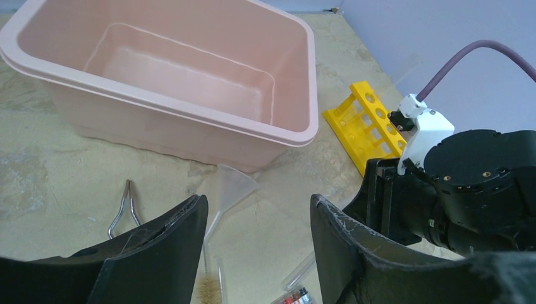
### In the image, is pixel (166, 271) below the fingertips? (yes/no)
yes

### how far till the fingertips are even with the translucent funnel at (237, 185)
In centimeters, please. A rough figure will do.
15 centimeters

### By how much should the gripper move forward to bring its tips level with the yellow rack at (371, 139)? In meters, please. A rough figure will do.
0.30 meters

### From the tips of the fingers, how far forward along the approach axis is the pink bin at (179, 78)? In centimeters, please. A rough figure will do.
30 centimeters

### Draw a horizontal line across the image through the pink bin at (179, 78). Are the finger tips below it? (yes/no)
yes

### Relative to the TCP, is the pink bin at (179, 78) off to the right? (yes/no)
no

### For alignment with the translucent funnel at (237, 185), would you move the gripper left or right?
left

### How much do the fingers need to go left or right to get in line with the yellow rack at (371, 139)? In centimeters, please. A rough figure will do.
right 20 centimeters

